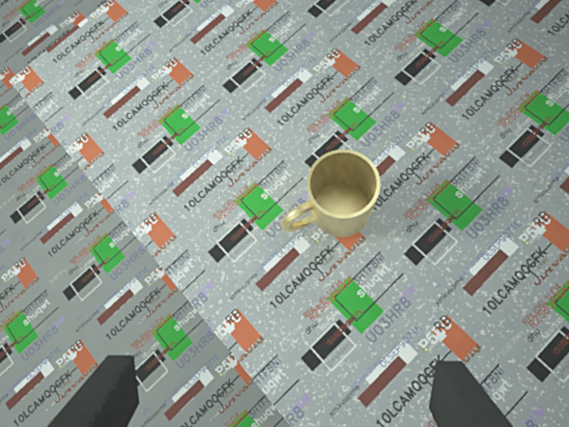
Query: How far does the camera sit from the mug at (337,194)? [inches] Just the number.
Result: 16.6
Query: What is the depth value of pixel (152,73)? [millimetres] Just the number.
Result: 503
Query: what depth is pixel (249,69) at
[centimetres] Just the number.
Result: 48.5
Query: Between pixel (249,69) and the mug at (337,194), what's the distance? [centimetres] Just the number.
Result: 21.2
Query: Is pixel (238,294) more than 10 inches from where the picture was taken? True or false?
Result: True
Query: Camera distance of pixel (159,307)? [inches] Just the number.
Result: 44.5
